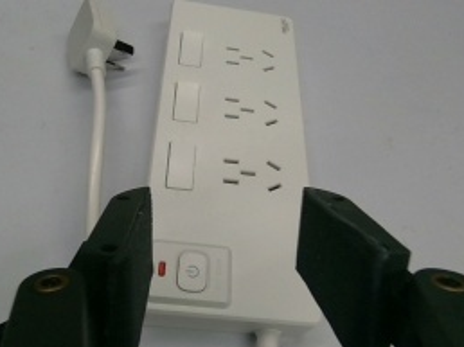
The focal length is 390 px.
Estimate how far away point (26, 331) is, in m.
0.06
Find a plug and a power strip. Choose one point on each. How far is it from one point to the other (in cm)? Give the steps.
Plug: pixel (92, 31), depth ≈ 22.9 cm
Power strip: pixel (229, 168), depth ≈ 20.7 cm
Difference across the image ≈ 11.5 cm
Depth difference = 22.9 - 20.7 = 2.2 cm
Straight-line distance = sqrt(difference across the image^2 + depth difference^2) = sqrt(11.5^2 + 2.2^2) = 11.7 cm
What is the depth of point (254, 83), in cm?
23.8
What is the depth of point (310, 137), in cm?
25.6
